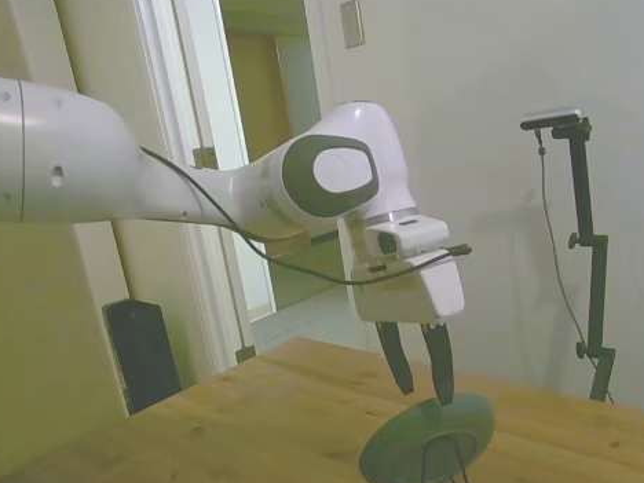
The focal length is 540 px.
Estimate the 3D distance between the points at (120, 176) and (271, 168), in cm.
15.5
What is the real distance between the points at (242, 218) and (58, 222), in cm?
20.8
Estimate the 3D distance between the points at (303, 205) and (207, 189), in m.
0.125
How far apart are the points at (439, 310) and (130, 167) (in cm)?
31.2
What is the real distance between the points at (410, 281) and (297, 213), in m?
0.142
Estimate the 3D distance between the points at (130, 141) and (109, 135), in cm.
2.5
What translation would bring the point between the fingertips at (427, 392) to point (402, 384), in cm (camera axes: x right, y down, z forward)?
-2.8, -0.4, 3.1
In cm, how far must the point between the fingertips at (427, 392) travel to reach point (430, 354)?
7.5
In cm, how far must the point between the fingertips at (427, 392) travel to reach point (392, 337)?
8.0
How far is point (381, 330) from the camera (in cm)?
69.1
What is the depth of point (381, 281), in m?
0.647
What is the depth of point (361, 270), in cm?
68.2
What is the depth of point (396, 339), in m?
0.683
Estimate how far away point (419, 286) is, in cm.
57.1
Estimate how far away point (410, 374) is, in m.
0.689
